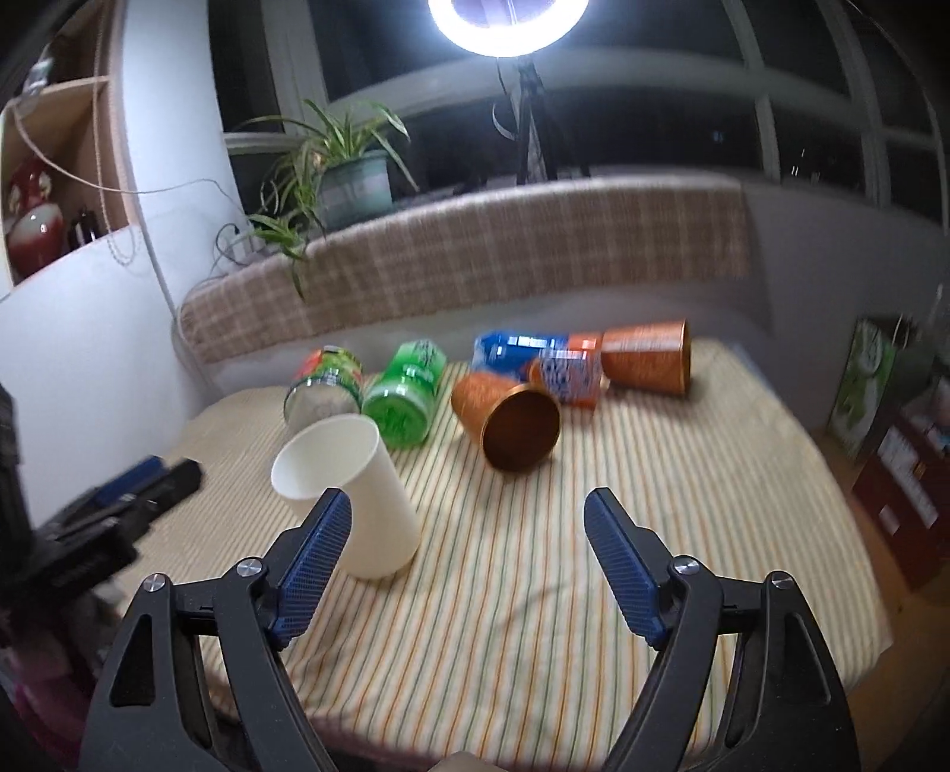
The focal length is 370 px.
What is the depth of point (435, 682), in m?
0.157
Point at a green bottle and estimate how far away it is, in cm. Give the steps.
Location: (401, 400)
Opposite edges: (372, 385), (436, 399)
Span in pixels = sqrt((436 - 372)^2 + (399 - 385)^2) = 66 px
Actual span ≈ 6.0 cm
Distance = focal length * actual span / span in pixels = 370 * 6.0 / 66 = 33.6 cm
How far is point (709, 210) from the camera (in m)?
0.329
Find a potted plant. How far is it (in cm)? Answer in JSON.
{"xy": [331, 183], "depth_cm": 48.4}
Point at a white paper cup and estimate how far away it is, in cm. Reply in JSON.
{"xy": [341, 451], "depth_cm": 23.0}
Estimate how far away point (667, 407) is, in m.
0.305
